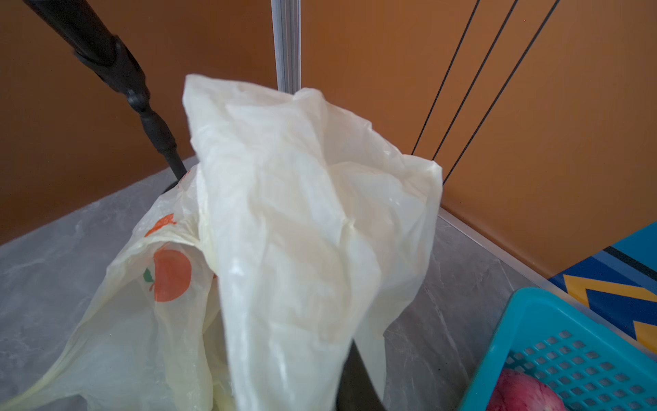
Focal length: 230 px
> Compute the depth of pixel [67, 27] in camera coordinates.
183 mm
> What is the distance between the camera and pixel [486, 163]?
358 mm
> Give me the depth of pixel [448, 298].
325 mm
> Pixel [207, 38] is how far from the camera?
421 mm
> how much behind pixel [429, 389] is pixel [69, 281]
51 mm
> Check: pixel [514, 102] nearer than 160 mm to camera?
No
